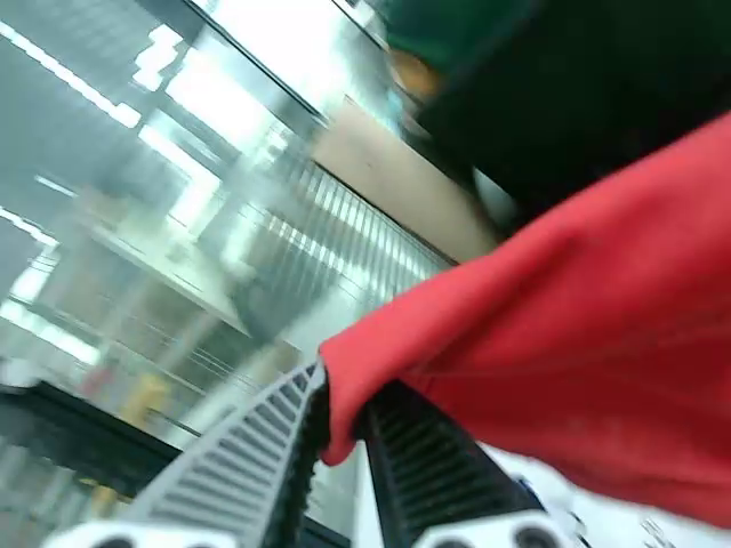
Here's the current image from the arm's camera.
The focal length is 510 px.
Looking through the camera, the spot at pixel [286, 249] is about 950 mm away.
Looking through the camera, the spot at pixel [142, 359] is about 675 mm away.
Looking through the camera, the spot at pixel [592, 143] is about 702 mm away.
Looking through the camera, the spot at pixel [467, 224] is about 1245 mm away.
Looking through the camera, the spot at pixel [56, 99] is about 808 mm away.
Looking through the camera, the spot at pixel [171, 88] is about 1003 mm away.
